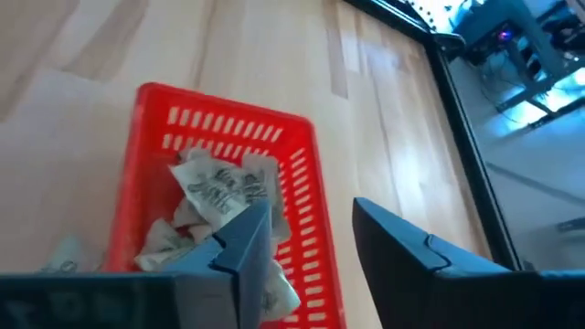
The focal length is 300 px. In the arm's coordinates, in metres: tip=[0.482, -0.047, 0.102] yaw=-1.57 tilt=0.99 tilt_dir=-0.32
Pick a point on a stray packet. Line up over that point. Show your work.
Stray packet: pixel (281, 302)
Going straight down, the gripper lands at: (234, 273)
Error right in the picture ≈ 0.018 m
Error up in the picture ≈ -0.020 m
Picture right, in the arm's axes = (cos(yaw), sin(yaw)) = (cos(-1.57), sin(-1.57)) = (0.001, -1.000)
Picture up, in the arm's axes = (-sin(yaw), cos(yaw)) = (1.000, 0.001)
Move = error right × picture right + error up × picture up = 0.018 × (0.001, -1.000) + (-0.020) × (1.000, 0.001) = (-0.020, -0.018) m
Goal = tip + move = (0.482, -0.047) + (-0.020, -0.018) = (0.462, -0.065) m
Length of the move = √((-0.020)² + (-0.018)²) = 0.027 m
Already lined up (within 0.02 m)? 0.027 ≥ 0.02, so no
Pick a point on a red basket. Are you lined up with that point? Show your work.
Red basket: pixel (184, 119)
Going straight down, the gripper lands at: (234, 273)
Error right in the picture ≈ -0.053 m
Error up in the picture ≈ 0.080 m
Picture right, in the arm's axes = (cos(yaw), sin(yaw)) = (cos(-1.57), sin(-1.57)) = (0.001, -1.000)
Picture up, in the arm's axes = (-sin(yaw), cos(yaw)) = (1.000, 0.001)
Move = error right × picture right + error up × picture up = -0.053 × (0.001, -1.000) + 0.080 × (1.000, 0.001) = (0.080, 0.053) m
Goal = tip + move = (0.482, -0.047) + (0.080, 0.053) = (0.562, 0.006) m
Length of the move = √(0.080² + 0.053²) = 0.096 m
Lined up (within 0.02 m)? 0.096 ≥ 0.02, so no
